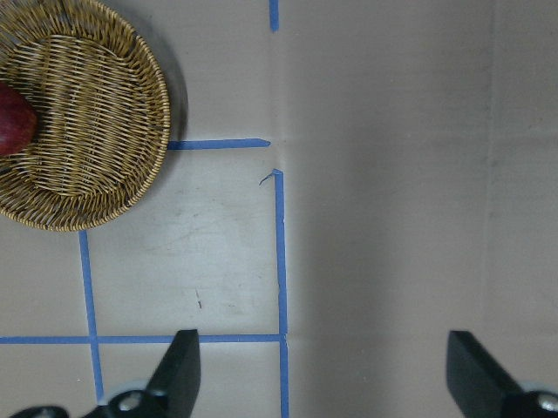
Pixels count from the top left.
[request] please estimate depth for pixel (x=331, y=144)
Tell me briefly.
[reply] Roughly 45.6 centimetres from the viewpoint.
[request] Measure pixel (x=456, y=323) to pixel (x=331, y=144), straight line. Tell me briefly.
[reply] 26.1 centimetres
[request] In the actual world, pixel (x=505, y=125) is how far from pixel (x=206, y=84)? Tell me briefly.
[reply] The distance is about 33.1 centimetres.
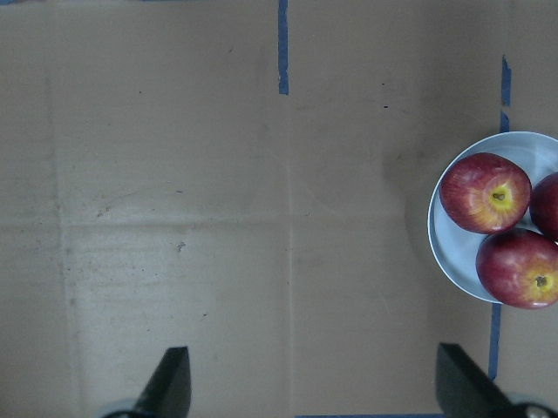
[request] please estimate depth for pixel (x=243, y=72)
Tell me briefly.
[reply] Roughly 42.6 centimetres from the viewpoint.
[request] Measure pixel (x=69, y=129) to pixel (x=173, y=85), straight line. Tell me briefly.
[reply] 12.2 centimetres
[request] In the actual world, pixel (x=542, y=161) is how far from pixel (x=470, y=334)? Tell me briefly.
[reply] The distance is about 20.6 centimetres.
